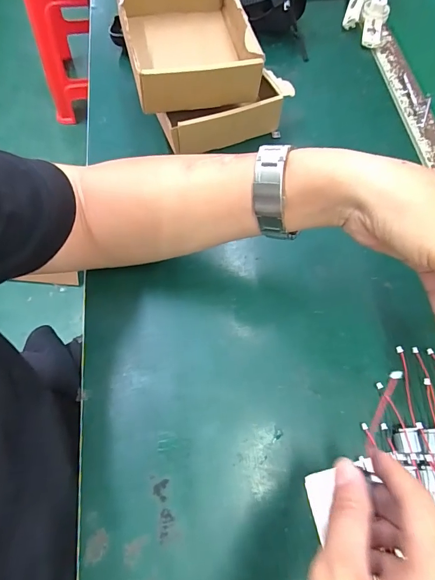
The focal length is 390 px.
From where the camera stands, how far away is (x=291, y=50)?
517mm

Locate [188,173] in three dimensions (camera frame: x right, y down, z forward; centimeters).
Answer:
(-2.2, -8.9, 28.8)

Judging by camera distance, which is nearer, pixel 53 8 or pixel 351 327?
pixel 351 327

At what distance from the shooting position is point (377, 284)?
390 mm

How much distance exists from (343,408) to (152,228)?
228 mm

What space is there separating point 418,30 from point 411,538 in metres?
0.743

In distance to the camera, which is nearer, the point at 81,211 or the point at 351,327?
the point at 81,211

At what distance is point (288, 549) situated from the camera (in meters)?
0.305

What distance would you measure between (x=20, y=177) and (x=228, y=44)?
0.344 metres

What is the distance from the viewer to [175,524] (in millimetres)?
316

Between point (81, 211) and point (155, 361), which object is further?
point (155, 361)

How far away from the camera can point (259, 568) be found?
302mm

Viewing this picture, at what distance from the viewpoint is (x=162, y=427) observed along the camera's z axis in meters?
0.341

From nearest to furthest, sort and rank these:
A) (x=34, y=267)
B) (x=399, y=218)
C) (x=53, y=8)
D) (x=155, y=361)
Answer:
(x=399, y=218)
(x=34, y=267)
(x=155, y=361)
(x=53, y=8)

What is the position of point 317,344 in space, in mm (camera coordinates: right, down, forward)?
(97, 51, 371)

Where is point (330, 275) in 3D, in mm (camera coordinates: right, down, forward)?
(117, -16, 393)

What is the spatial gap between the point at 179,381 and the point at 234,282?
0.111 m

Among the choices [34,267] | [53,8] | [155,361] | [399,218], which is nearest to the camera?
[399,218]

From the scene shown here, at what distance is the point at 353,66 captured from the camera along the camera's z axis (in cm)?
52.7

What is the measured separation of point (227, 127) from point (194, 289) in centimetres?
18.9

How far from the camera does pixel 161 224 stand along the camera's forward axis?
31.1 cm

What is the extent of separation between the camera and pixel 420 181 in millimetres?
220

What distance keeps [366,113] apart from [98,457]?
500mm
